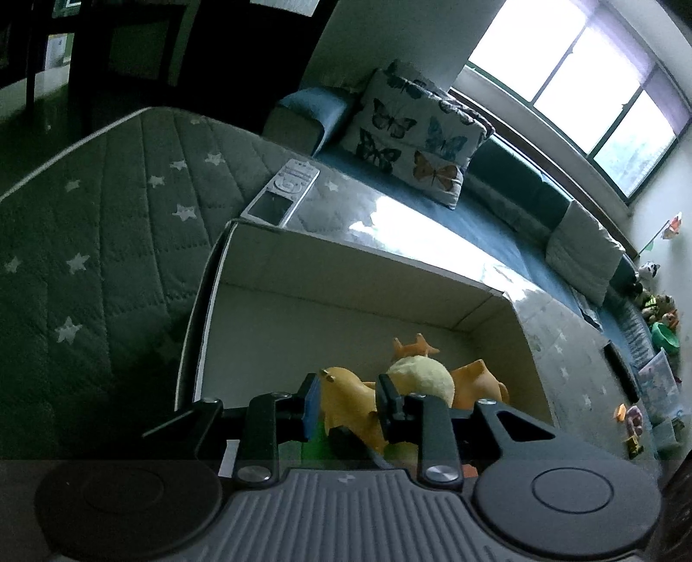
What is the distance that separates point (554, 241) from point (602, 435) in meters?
1.618

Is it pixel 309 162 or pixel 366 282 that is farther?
pixel 309 162

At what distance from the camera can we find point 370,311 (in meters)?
0.291

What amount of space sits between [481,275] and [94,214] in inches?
19.34

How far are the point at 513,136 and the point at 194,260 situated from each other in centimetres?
216.4

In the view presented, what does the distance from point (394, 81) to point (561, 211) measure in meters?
1.201

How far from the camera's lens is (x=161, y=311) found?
8.40 inches

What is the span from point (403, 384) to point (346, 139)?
132.1 centimetres

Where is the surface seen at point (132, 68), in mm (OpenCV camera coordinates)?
(-1509, -1663, 1406)

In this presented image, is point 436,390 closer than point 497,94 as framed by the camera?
Yes

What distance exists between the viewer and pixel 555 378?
14.88 inches

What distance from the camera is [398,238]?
406 millimetres

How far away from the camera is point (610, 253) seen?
1500 mm

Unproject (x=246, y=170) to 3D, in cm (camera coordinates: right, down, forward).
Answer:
(-12.5, -16.7, 36.2)

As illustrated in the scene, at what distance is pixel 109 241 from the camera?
22.5 cm

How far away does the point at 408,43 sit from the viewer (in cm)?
123.1

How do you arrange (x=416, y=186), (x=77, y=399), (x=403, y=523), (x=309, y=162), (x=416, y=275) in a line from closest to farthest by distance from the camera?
(x=403, y=523) → (x=77, y=399) → (x=416, y=275) → (x=309, y=162) → (x=416, y=186)

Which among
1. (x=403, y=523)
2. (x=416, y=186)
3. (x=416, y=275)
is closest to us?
(x=403, y=523)

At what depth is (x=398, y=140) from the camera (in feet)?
4.191

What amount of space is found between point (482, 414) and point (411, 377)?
4.46 inches

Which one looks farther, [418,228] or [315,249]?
[418,228]

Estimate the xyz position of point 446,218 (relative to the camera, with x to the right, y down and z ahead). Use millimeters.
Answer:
(414, -364, 1280)

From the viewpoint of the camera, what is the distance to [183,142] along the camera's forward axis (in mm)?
353
